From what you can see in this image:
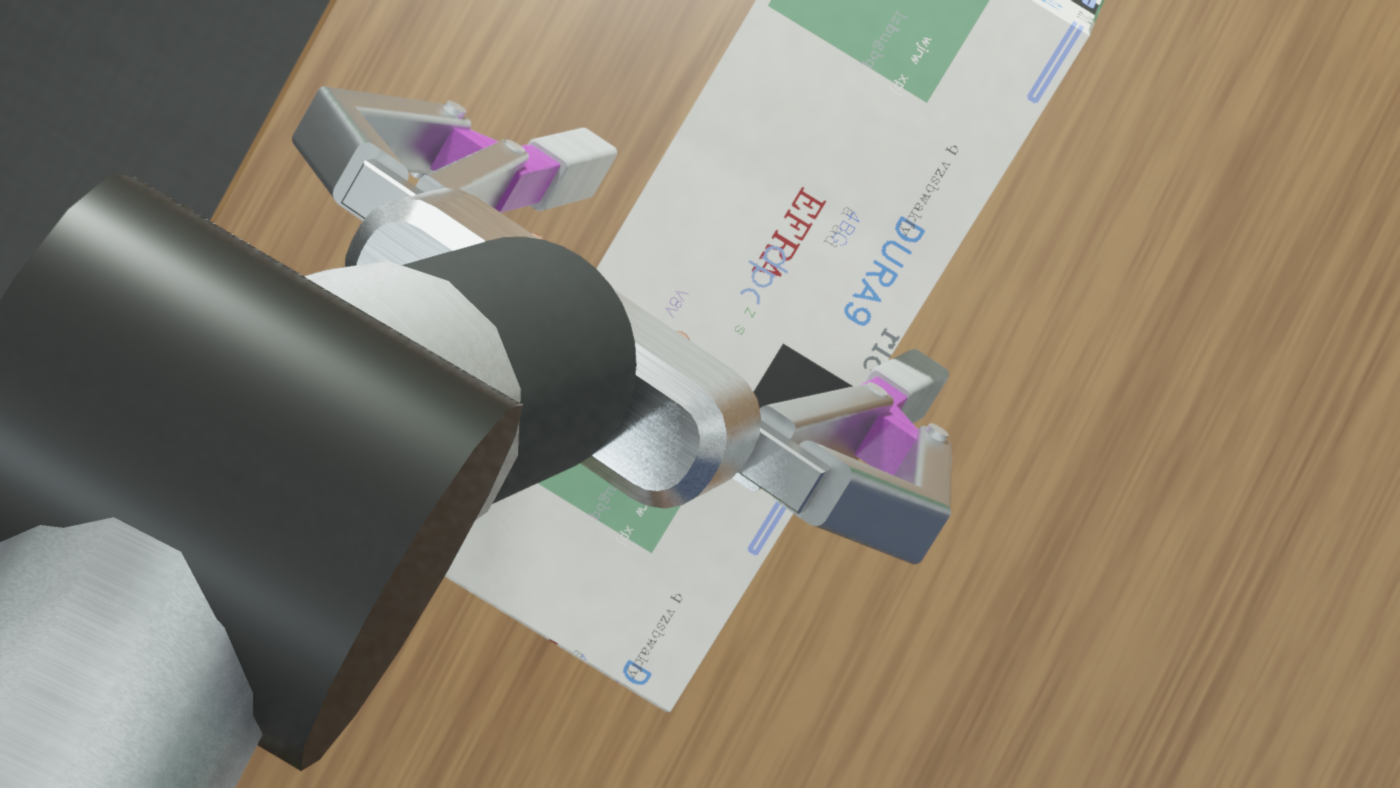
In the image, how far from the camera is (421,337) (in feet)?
2.250

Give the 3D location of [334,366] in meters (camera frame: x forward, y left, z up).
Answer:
(0.632, 0.054, 0.004)

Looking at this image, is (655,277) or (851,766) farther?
(851,766)

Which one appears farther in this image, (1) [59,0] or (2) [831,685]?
(1) [59,0]

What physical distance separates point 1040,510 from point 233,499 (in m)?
0.621

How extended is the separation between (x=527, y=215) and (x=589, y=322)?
47.5cm

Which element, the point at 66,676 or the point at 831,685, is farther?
the point at 831,685

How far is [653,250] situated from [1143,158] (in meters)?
0.362

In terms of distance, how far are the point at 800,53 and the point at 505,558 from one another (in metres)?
0.128

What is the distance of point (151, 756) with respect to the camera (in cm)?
61.9

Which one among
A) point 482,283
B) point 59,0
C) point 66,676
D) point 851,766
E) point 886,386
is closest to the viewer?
point 66,676

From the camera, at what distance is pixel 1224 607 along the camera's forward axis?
1.217 metres

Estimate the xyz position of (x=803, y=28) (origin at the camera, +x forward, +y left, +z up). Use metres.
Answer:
(0.891, -0.021, 0.076)

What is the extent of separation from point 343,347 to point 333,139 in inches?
8.31

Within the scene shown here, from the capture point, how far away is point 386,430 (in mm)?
628

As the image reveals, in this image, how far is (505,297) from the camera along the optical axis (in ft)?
2.413

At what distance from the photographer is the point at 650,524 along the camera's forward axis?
920mm

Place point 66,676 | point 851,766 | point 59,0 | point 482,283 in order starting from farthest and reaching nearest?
point 59,0 → point 851,766 → point 482,283 → point 66,676

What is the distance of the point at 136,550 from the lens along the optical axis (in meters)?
0.625

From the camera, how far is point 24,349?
62.6 cm

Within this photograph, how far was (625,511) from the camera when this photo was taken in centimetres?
92.0

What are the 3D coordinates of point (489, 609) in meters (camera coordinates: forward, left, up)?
(1.215, 0.059, -0.061)

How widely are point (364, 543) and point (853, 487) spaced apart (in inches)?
8.21
